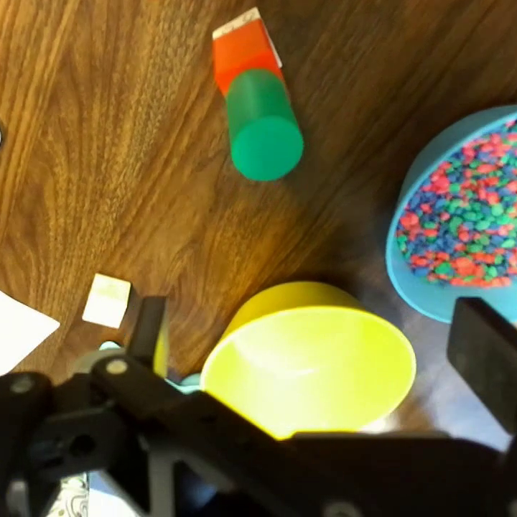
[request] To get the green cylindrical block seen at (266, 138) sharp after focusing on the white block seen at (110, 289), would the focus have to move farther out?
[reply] No
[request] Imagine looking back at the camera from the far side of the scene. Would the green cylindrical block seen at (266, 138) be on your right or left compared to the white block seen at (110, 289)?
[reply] Left
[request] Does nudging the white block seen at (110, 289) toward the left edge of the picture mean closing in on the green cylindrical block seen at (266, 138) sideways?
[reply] No
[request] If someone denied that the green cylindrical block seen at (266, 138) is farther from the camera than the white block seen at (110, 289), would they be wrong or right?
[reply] Right
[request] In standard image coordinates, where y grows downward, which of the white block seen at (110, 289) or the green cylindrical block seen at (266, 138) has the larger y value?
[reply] The white block
